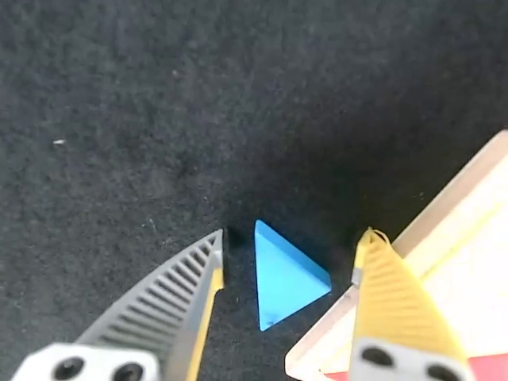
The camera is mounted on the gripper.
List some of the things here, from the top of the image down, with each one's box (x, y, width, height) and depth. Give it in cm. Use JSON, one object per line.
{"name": "wooden tray", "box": [286, 130, 222, 251], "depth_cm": 10.1}
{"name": "blue triangular block", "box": [255, 220, 76, 111], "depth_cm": 11.3}

